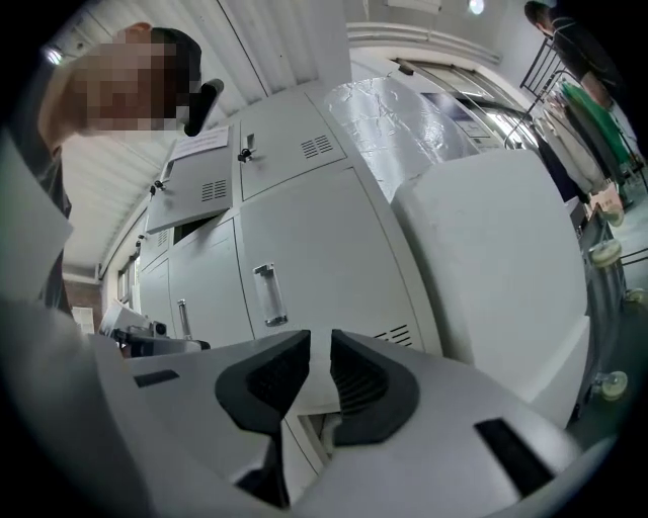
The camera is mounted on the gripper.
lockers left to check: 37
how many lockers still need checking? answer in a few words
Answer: 37 lockers
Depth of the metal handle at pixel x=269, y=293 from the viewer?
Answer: ~25.4 cm
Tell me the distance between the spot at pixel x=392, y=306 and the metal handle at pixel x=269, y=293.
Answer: ~20.7 cm
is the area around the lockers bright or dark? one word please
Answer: bright
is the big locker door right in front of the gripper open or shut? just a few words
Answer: it looks shut
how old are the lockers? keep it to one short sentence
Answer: i can't tell how old they are from a photo.
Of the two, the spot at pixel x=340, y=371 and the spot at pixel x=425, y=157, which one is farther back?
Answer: The spot at pixel x=425, y=157
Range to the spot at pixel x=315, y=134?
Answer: ~33.6 cm
